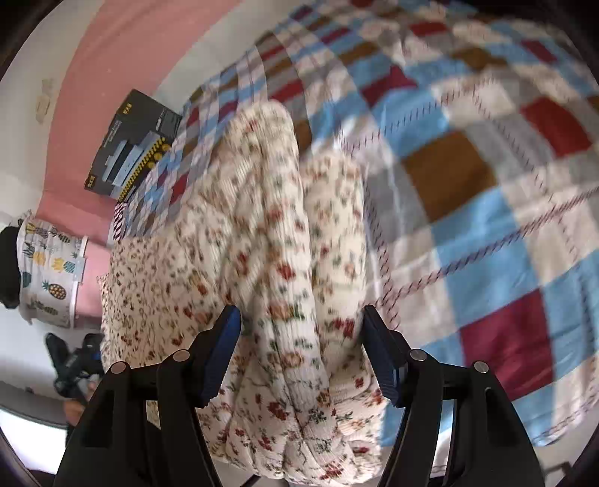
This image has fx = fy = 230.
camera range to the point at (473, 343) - 11 centimetres
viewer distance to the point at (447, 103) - 16 centimetres
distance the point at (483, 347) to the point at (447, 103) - 22 centimetres
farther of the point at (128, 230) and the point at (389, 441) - The point at (128, 230)
